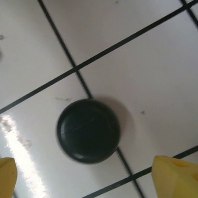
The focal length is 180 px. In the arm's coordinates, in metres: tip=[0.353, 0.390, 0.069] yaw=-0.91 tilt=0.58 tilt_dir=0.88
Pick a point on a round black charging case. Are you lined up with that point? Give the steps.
Round black charging case: at (88, 131)
Spot straight below the gripper: (90, 154)
Offset right in the picture ≈ -0.001 m
Offset up in the picture ≈ 0.016 m
Picture right, in the arm's axes = (cos(yaw), sin(yaw)) = (cos(-0.91), sin(-0.91)) = (0.614, -0.790)
Picture up, in the arm's axes = (-sin(yaw), cos(yaw)) = (0.790, 0.614)
Move = offset right × picture right + offset up × picture up = -0.001 × (0.614, -0.790) + 0.016 × (0.790, 0.614) = (0.012, 0.011) m
Target = tip + move = (0.353, 0.390) + (0.012, 0.011) = (0.365, 0.401) m
Length of the move = √(0.012² + 0.011²) = 0.016 m
Lined up (within 0.02 m)? 0.016 < 0.02, so yes
